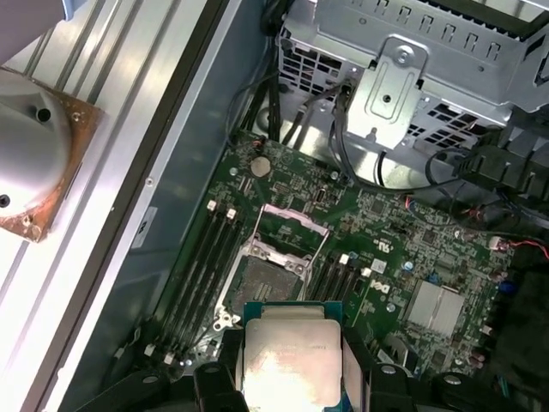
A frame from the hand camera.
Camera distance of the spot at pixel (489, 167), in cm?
Close to 26.4 cm.

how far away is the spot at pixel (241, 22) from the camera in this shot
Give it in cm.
Around 22.8 cm.

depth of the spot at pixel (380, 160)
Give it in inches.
Somewhere near 13.5 in.

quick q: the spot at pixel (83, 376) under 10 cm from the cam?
No.

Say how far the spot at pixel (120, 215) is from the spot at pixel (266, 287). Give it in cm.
The distance is about 17.8 cm.

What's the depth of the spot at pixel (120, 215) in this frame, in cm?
Estimated at 18.9 cm.

